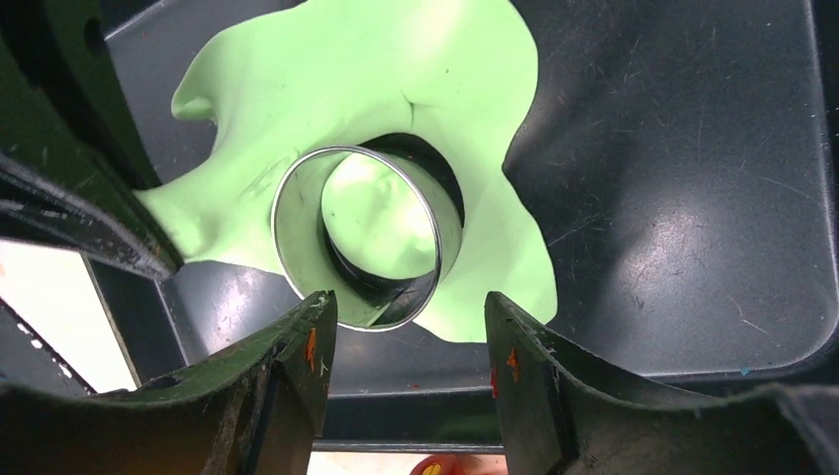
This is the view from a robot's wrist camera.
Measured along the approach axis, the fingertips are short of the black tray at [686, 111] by 41mm.
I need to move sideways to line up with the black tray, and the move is 91mm to the right.
